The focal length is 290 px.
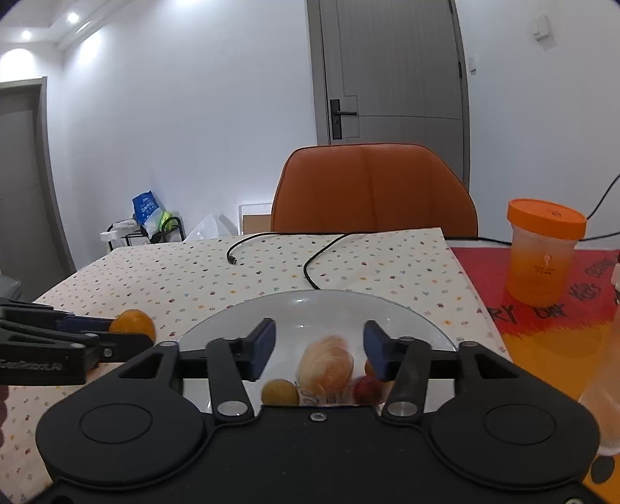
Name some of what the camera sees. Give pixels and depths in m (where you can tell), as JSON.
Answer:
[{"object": "peeled citrus", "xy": [328, 365]}, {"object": "small yellow fruit", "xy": [280, 392], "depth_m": 0.168}, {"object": "red fruit", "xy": [367, 390], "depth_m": 0.168}, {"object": "clear cup", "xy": [612, 388]}, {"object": "orange-lidded jar", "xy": [543, 256], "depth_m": 0.238}, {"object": "plate", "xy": [310, 306], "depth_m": 0.250}]

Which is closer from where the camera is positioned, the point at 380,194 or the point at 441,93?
the point at 380,194

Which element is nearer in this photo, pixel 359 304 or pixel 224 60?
pixel 359 304

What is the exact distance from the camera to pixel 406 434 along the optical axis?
0.048 m

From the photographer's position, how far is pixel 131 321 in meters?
0.164

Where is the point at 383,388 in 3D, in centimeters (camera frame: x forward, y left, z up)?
(16.9, -4.2, -8.4)

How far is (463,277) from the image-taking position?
326 mm

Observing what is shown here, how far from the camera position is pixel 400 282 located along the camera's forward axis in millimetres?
339

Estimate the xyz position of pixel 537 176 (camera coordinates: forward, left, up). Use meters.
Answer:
(0.807, -0.802, 0.294)

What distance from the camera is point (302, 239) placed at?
0.492m

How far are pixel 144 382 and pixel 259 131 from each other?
1.748 meters

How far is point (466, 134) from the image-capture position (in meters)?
1.414

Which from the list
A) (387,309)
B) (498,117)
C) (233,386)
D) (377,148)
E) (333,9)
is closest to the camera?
(233,386)

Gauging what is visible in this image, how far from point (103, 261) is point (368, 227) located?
0.596 m

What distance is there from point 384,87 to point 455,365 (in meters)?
1.670

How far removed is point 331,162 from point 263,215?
1.161m

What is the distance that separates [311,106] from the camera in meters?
1.499

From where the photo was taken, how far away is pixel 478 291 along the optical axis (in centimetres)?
30.9
